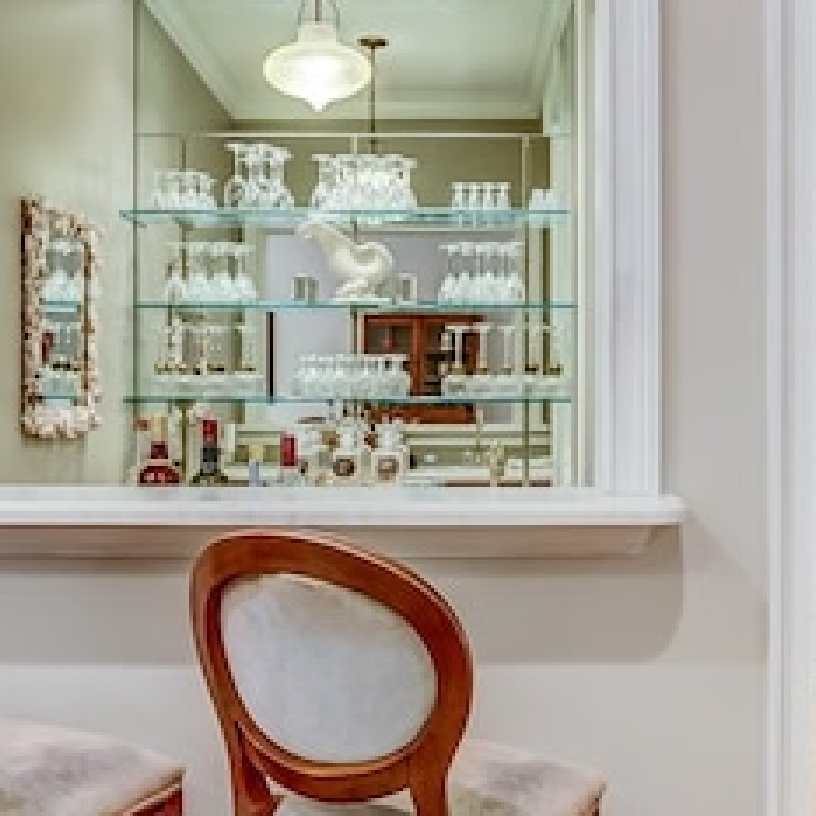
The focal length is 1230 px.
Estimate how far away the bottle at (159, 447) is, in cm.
253.9
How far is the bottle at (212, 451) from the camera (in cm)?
265.8
